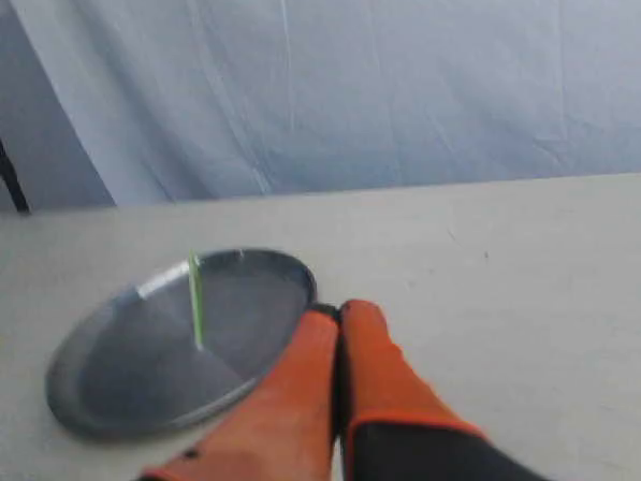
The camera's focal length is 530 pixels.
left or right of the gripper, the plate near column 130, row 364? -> Left for the plate near column 130, row 364.
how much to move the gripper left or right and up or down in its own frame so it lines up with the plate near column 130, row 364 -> It's 19.3 cm left and 24.4 cm down.
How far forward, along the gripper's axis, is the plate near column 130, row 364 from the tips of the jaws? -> 31.4 cm ahead.
